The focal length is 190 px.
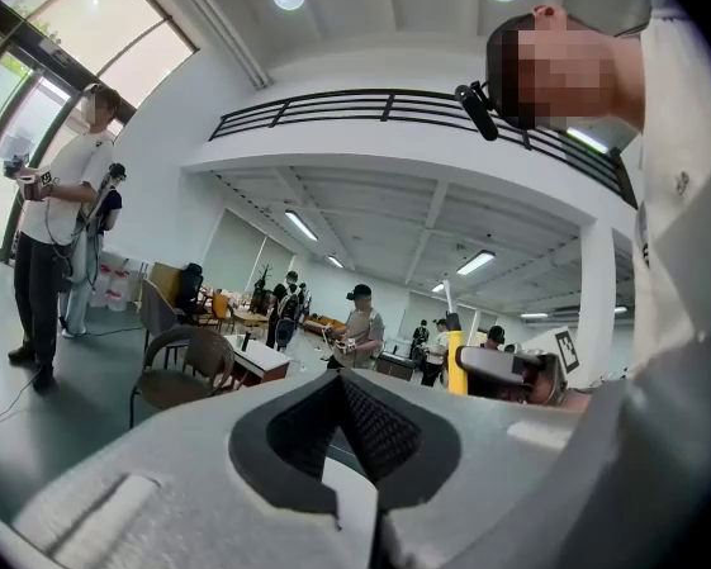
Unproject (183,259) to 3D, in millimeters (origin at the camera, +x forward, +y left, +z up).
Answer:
(2929, 3385, 466)

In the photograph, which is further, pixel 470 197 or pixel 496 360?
pixel 470 197

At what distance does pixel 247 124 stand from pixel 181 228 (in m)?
2.270

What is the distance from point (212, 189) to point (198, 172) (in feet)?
1.557

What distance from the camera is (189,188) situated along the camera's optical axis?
2.596 m

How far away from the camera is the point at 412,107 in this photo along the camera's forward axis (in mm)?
1675

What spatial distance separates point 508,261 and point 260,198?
521.5 cm

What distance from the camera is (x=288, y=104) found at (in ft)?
7.066

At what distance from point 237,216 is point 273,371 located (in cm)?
414.0

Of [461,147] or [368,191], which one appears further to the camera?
[368,191]

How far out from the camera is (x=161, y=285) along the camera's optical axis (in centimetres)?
253.0

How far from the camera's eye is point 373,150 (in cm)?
148.8

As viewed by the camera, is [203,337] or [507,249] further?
[507,249]

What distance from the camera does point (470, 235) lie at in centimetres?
274.3

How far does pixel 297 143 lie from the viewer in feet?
5.610

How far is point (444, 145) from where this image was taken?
1.379 metres

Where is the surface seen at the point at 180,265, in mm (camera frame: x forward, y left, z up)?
(2903, 3421, 337)
